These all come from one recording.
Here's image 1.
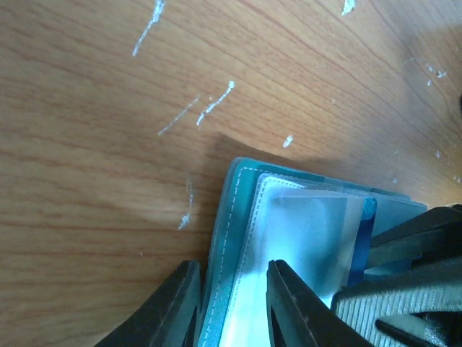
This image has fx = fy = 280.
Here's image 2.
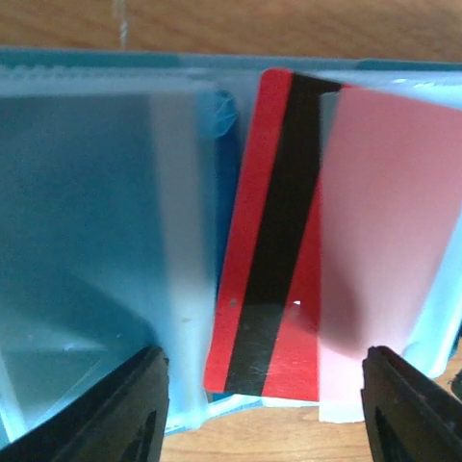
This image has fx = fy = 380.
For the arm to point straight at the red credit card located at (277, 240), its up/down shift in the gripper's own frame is 3.3 cm up.
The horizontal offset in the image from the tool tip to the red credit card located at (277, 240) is 0.3 cm to the right.
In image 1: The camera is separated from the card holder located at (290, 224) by 10.6 cm.
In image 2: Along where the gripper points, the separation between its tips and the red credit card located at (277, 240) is 0.6 cm.
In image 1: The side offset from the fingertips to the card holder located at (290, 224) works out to 2.1 cm to the right.
